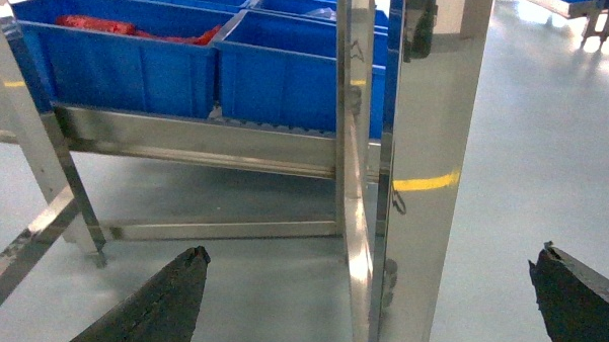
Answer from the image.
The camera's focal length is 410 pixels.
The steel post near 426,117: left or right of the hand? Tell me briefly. Right, judging by the image.
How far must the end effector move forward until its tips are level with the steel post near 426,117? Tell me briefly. Looks like 10.8 centimeters.
